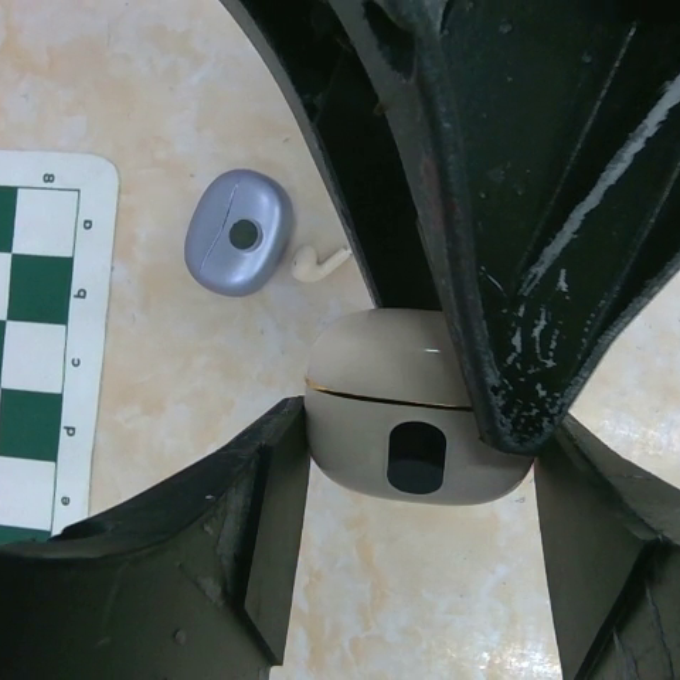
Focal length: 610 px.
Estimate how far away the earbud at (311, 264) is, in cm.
31.2
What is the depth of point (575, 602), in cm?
10.4
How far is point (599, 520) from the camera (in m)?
0.090
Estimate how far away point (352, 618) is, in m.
0.312
